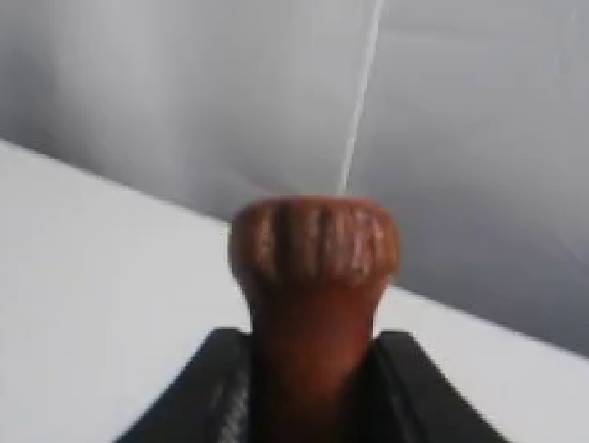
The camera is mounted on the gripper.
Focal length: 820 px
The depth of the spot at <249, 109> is 66 cm.
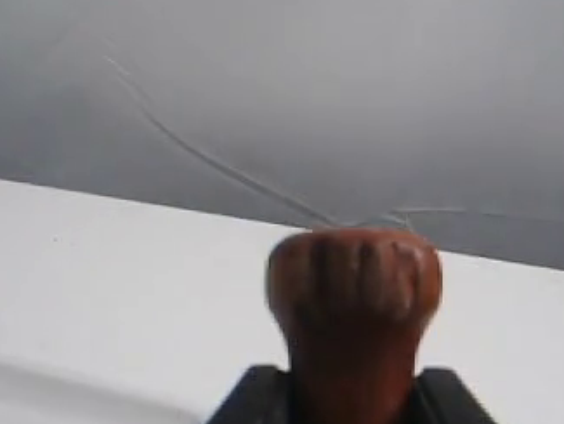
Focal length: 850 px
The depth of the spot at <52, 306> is 44 cm.
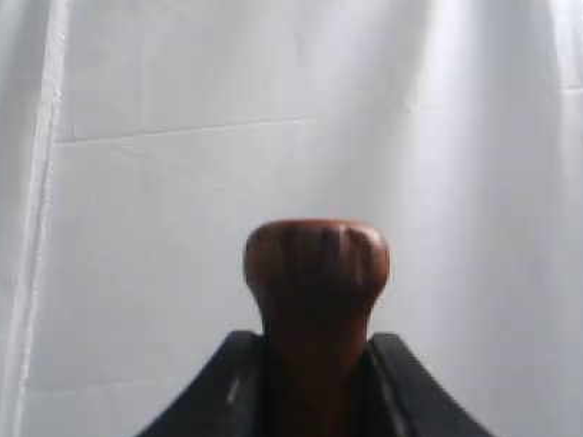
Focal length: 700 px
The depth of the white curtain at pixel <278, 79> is 74 cm.
